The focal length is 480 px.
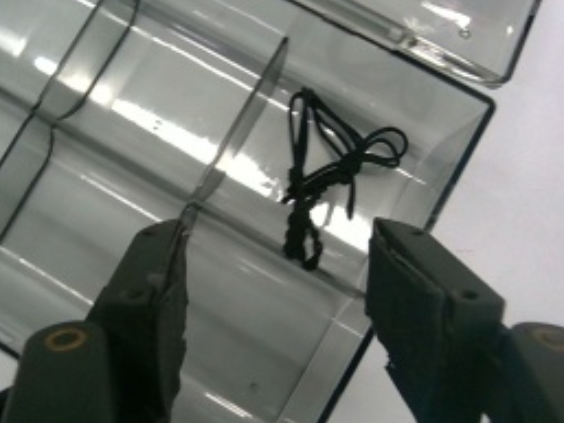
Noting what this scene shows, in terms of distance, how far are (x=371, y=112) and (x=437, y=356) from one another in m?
0.110

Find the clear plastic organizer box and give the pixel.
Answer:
(104, 165)

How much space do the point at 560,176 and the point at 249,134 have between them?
110mm

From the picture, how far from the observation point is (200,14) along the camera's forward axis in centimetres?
17.4

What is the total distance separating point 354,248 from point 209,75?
0.080 meters

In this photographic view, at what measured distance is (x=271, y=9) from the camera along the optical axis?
0.173m

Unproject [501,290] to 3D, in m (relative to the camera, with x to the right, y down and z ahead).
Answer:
(0.075, 0.027, 0.171)

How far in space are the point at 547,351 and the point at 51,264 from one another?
15.2cm

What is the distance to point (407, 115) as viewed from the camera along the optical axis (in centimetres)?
16.7

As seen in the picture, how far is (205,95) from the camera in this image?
172 mm

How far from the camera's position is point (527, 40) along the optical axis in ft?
0.601

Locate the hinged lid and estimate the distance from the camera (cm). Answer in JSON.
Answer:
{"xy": [420, 9], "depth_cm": 17.7}

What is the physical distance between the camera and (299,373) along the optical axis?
0.534 ft

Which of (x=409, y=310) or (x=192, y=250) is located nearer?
(x=409, y=310)

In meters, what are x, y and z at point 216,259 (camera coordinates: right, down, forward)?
(-0.023, 0.017, 0.165)

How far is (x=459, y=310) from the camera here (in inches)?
2.84

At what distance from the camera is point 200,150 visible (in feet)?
0.554

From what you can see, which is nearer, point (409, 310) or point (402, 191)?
point (409, 310)
